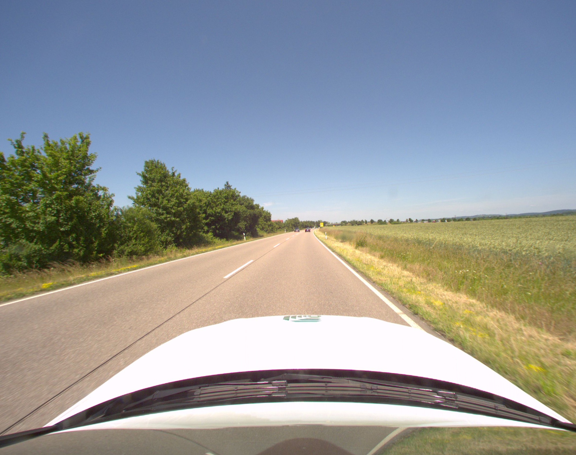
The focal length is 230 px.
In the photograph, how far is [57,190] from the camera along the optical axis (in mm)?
10937

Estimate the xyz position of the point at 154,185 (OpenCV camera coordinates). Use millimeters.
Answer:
(-11274, -3508, 20437)

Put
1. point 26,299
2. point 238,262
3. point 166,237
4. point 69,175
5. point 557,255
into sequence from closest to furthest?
point 26,299
point 557,255
point 238,262
point 69,175
point 166,237

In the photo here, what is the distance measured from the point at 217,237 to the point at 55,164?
19435mm

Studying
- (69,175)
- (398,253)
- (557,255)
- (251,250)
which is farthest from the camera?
(251,250)

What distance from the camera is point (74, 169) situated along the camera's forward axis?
479 inches

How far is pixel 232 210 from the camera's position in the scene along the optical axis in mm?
30244

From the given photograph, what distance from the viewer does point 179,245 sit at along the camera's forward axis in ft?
70.7

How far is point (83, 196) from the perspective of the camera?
12534 mm

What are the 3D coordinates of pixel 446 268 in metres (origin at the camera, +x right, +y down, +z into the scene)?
(6.06, 1.54, 8.65)

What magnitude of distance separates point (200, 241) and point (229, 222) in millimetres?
5862

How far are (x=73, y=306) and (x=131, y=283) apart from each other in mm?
2138

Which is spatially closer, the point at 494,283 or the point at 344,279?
the point at 494,283

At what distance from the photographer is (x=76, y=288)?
6688 millimetres

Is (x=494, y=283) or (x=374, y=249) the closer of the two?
(x=494, y=283)

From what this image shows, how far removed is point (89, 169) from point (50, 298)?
35.2 ft

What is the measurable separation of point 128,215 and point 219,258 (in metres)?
6.48

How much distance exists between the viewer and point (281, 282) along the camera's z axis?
661cm

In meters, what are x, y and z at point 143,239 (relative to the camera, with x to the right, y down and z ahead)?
(-8.98, 0.77, 15.07)

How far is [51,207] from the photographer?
10.8 m

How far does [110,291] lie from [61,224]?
7.73 metres

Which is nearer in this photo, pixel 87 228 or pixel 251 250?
pixel 87 228

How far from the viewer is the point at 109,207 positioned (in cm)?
1344
